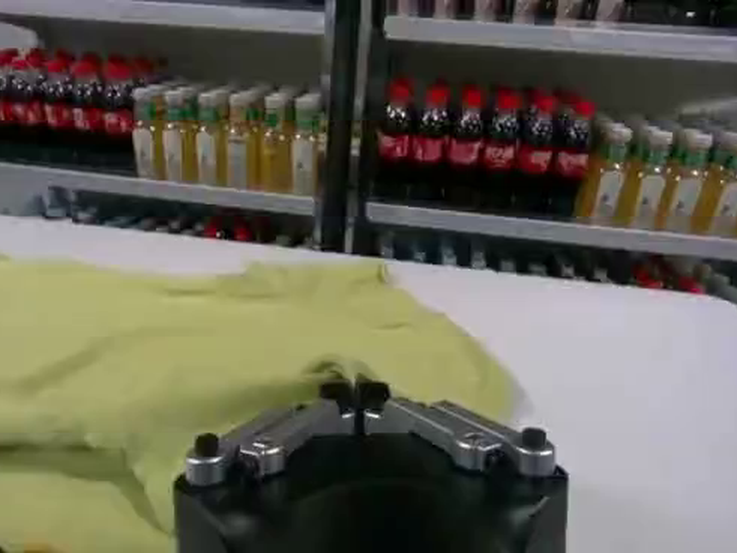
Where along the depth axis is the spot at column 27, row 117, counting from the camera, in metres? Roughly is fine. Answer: Roughly 1.08 m
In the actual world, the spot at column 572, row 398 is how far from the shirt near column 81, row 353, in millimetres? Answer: Roughly 352 mm
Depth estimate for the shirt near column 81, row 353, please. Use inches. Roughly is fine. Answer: Roughly 14 in
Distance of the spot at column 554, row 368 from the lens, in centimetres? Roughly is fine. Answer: Roughly 39 cm
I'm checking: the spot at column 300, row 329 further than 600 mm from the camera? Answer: Nope
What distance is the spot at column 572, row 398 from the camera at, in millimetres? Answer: Roughly 359 mm
